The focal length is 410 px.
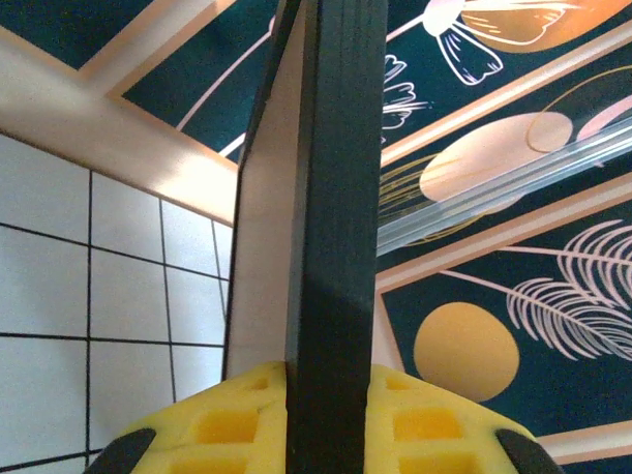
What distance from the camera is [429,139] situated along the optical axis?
58.9cm

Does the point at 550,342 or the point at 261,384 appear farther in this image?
the point at 550,342

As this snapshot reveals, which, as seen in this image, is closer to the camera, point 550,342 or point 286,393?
point 286,393

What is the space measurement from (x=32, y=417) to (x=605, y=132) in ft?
2.806

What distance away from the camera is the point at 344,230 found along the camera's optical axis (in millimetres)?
80

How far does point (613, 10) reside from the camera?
0.443 metres

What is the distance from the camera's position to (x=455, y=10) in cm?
39.7

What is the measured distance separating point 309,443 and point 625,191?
2.620ft

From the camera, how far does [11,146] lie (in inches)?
15.62

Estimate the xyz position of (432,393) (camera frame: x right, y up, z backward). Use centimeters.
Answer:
(2.2, -2.9, -7.7)

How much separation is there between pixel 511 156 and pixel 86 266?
65.3 centimetres

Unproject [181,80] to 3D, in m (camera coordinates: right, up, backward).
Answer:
(-0.131, 0.153, -0.395)

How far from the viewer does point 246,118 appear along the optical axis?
464 millimetres

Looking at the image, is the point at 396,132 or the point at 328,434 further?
the point at 396,132

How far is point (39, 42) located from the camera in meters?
0.328

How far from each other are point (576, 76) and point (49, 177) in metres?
0.646

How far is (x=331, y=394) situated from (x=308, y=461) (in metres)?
0.013

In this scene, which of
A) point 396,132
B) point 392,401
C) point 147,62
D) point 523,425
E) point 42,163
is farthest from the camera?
point 523,425

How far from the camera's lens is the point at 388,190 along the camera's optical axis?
0.705 m

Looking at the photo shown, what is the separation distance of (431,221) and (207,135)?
1.610 feet

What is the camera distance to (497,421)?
0.067m

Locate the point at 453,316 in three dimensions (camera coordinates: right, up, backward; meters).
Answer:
(0.257, -0.148, -0.767)

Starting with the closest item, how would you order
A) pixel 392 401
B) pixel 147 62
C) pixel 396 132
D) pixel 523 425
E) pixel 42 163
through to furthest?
pixel 392 401, pixel 147 62, pixel 42 163, pixel 396 132, pixel 523 425
